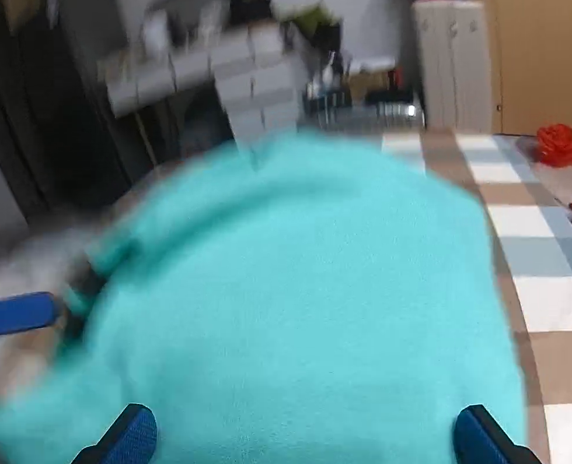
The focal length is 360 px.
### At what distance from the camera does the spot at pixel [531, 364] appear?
188 mm

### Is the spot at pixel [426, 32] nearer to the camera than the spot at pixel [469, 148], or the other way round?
The spot at pixel [469, 148]

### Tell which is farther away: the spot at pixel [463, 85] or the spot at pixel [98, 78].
The spot at pixel [98, 78]

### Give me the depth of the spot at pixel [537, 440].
143 mm

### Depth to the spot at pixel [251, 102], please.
1422 mm

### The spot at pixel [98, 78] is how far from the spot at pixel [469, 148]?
1722 mm

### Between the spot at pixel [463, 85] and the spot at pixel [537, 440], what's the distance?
1282 mm

